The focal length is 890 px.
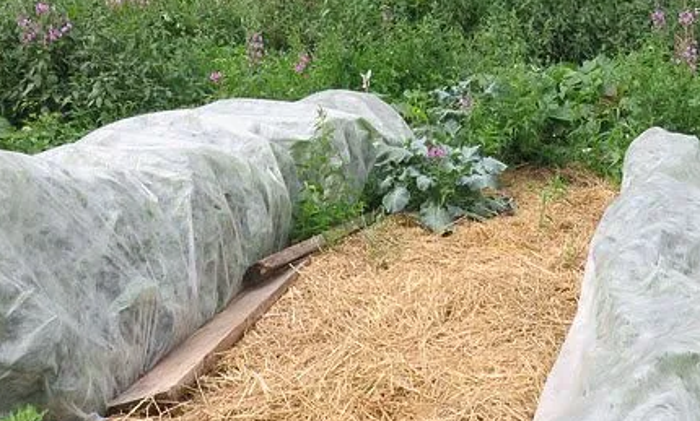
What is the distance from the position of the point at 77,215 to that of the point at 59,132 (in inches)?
83.8

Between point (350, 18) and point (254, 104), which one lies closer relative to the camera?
point (254, 104)

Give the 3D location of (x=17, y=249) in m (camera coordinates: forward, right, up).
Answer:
(2.56, -0.85, -0.09)

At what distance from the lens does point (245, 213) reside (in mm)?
3578

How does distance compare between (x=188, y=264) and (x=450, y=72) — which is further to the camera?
(x=450, y=72)

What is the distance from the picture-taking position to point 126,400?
9.09 ft

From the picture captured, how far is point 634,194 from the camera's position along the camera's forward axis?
3163 millimetres

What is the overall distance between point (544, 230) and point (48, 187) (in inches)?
86.6

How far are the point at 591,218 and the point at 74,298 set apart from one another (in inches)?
94.8

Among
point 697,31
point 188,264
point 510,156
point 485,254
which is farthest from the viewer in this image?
point 697,31

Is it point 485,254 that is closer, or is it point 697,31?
point 485,254

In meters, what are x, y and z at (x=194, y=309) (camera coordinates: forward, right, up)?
(3.24, -0.51, -0.33)

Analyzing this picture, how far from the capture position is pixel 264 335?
3.27 metres

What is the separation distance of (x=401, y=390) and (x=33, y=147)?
2515 mm

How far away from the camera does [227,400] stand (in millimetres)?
2843

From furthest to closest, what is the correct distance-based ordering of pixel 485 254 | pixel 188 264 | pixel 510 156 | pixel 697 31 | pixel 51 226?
pixel 697 31
pixel 510 156
pixel 485 254
pixel 188 264
pixel 51 226

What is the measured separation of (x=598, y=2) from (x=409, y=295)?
4313mm

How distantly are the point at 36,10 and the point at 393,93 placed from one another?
6.84 ft

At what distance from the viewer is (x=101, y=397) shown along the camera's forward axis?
2.74 meters

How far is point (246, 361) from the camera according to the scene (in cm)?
309

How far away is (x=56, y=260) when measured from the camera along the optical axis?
2.66 metres

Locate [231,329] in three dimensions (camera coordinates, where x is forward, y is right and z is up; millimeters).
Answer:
(3237, -385, -398)

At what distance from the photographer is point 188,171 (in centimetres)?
330
